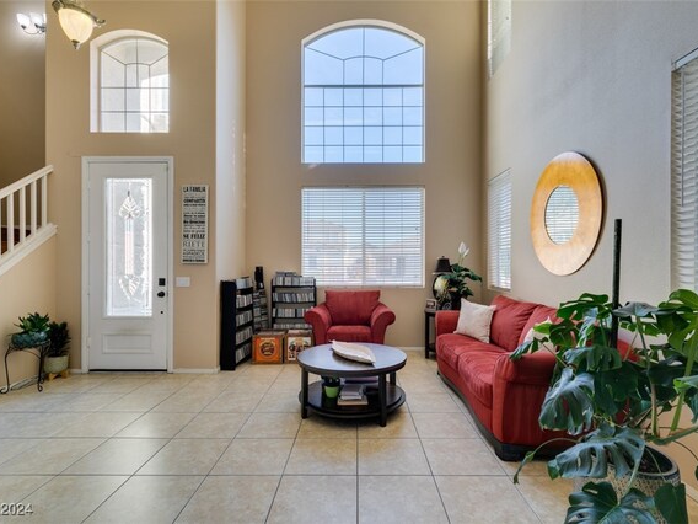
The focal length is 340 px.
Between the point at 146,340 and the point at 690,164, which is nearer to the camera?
the point at 690,164

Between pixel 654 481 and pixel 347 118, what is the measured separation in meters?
5.21

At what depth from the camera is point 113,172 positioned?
4193 millimetres

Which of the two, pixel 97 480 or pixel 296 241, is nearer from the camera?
pixel 97 480

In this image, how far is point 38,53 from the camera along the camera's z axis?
5015 millimetres

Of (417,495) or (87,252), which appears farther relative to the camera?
(87,252)

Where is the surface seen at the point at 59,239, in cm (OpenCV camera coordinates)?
(-345, -27, 418)

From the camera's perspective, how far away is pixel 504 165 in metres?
4.37

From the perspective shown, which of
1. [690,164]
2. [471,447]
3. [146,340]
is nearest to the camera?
[690,164]

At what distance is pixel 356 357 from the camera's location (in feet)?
9.52

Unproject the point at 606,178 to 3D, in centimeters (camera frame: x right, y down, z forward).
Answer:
(197, -63, 259)

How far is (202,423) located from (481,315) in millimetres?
2909

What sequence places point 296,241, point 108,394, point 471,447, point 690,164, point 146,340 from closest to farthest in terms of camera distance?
point 690,164, point 471,447, point 108,394, point 146,340, point 296,241

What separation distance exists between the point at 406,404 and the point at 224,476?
1711 mm

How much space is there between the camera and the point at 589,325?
150 cm

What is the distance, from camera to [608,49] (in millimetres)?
2535

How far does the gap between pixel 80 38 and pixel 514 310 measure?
4.73 m

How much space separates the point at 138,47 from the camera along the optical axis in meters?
4.47

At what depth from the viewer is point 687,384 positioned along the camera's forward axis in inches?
41.3

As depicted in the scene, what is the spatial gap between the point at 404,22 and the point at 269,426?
5.69 metres

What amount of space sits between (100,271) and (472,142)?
5312 mm

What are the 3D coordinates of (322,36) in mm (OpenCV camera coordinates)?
(-406, -3506, 5354)

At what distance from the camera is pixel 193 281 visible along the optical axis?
4172 millimetres
